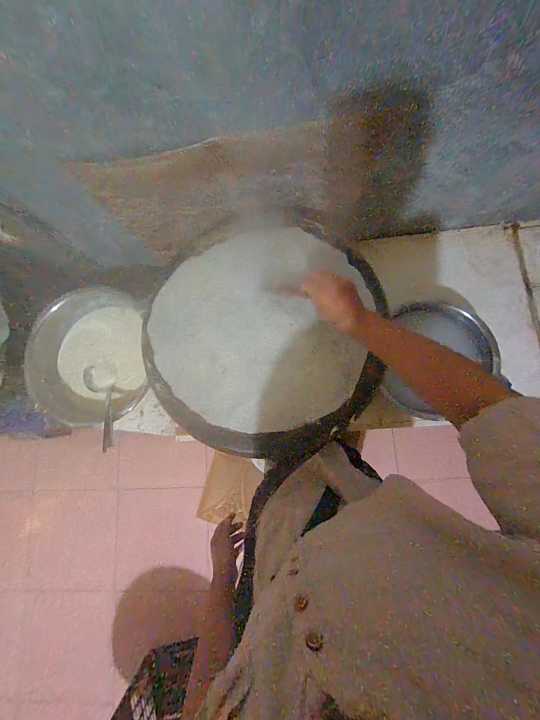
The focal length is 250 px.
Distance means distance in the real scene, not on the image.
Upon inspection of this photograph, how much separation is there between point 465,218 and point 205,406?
2.933ft

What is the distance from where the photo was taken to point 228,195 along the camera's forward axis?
563mm

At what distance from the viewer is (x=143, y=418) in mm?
808

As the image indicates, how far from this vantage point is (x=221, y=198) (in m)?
0.566

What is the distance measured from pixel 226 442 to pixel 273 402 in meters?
0.123

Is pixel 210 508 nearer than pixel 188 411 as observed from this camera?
No

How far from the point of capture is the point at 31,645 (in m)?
0.574

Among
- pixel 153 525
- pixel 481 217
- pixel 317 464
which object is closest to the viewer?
pixel 317 464

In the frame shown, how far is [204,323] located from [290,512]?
0.410 meters

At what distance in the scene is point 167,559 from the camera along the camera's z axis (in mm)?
992

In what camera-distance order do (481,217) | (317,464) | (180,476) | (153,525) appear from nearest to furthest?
(317,464) → (481,217) → (153,525) → (180,476)

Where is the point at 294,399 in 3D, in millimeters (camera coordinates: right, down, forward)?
(49, 82, 515)

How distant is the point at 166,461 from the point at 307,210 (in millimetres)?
1033

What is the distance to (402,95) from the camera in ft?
1.561

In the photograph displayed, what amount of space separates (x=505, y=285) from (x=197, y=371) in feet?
3.119

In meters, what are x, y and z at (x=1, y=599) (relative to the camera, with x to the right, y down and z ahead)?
(-0.582, 0.519, 0.540)

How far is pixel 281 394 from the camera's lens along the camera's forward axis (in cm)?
52.0

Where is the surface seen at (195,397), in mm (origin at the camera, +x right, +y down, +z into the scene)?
(-157, 79, 524)

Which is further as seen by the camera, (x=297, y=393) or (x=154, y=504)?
(x=154, y=504)

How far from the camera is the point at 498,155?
1.997 feet

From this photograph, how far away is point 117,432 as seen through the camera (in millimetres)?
770

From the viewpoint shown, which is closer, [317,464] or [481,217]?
[317,464]

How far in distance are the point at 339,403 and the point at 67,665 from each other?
959 mm
